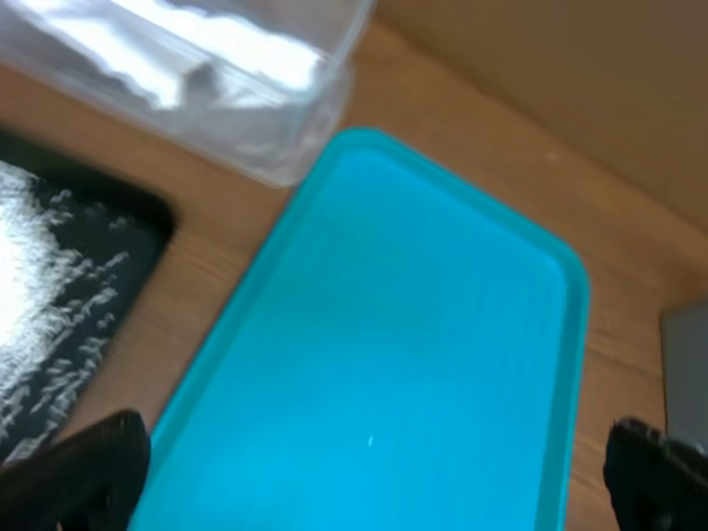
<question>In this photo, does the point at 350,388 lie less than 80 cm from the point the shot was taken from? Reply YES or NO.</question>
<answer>YES</answer>
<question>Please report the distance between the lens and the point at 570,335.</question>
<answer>45.6 cm</answer>
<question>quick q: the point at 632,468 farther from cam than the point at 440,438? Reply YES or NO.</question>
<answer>NO</answer>
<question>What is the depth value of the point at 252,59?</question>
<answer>43.9 cm</answer>
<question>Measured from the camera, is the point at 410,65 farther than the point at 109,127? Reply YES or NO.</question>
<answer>YES</answer>
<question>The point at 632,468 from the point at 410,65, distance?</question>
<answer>55.7 cm</answer>
